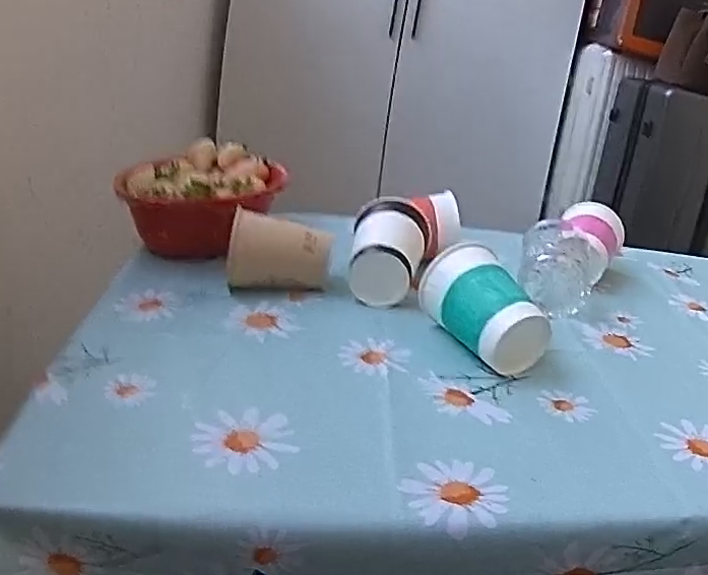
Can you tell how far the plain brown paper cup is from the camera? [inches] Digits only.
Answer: 21.2
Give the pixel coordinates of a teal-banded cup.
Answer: 484,322
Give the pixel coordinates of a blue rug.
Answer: No blue rug in this image.
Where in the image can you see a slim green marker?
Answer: Slim green marker not found.
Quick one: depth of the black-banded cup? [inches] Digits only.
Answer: 20.7
